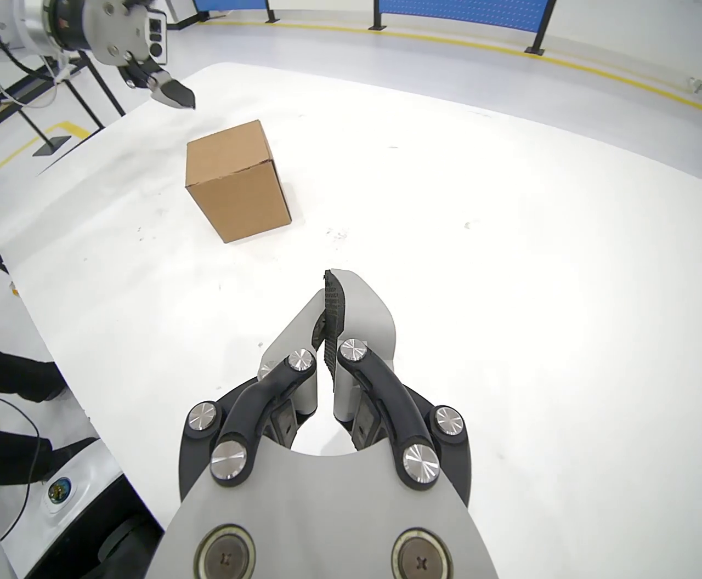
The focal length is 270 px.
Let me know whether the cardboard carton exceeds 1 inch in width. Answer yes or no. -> yes
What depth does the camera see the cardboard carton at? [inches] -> 9.6 inches, roughly.
